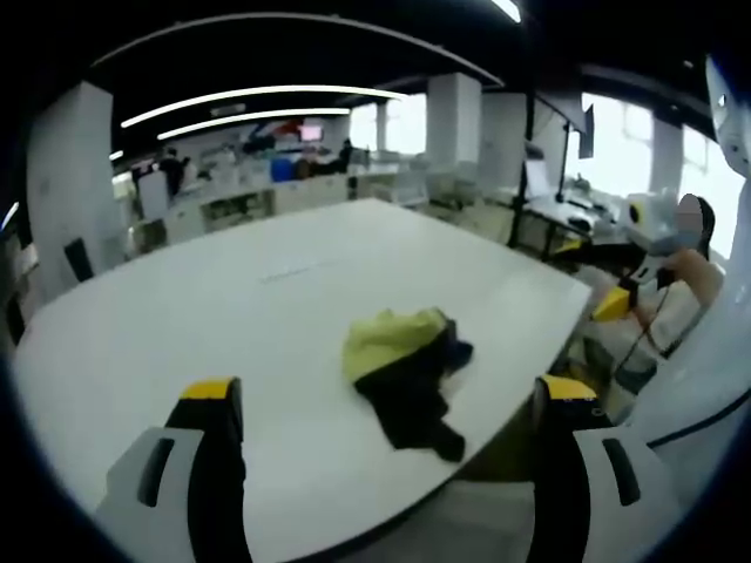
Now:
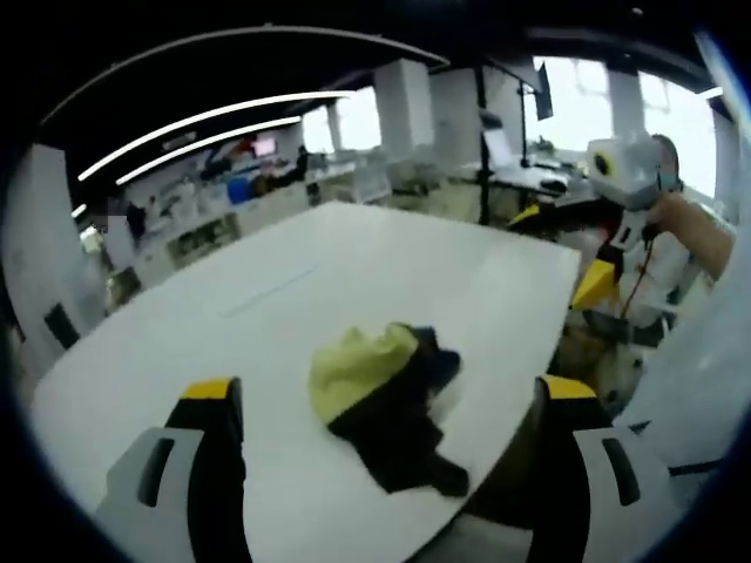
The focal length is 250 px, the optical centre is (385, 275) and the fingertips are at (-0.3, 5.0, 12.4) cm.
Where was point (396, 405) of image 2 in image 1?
[413, 376]
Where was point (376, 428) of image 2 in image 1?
[394, 393]
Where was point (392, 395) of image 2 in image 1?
[413, 367]
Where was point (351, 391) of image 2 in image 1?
[382, 354]
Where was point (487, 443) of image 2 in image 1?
[485, 422]
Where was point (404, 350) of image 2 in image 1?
[433, 328]
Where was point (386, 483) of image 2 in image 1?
[395, 441]
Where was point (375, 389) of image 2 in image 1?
[403, 356]
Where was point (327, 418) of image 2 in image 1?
[355, 376]
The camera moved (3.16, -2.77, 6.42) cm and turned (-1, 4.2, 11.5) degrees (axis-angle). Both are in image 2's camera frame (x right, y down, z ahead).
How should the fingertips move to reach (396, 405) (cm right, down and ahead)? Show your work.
Same point in image 1: (413, 376)
Lens distortion: too large to triangulate
Depth by eye ≈ 24.5 cm
Right of the camera ≈ 1.1 cm
Down from the camera ≈ 14.2 cm
From the fingertips = (right, down, depth) − fingertips = (1.1, 14.2, 24.5) − (-0.3, 5.0, 12.4) = (1.4, 9.2, 12.1) cm
Would closing now pinch that exact spot? no
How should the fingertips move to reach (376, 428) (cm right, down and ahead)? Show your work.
Same point in image 1: (394, 393)
Lens distortion: too large to triangulate
Depth by eye ≈ 23.6 cm
Right of the camera ≈ -1.0 cm
Down from the camera ≈ 16.8 cm
From the fingertips = (right, down, depth) − fingertips = (-1.0, 16.8, 23.6) − (-0.3, 5.0, 12.4) = (-0.7, 11.8, 11.2) cm
Would closing now pinch that exact spot? no
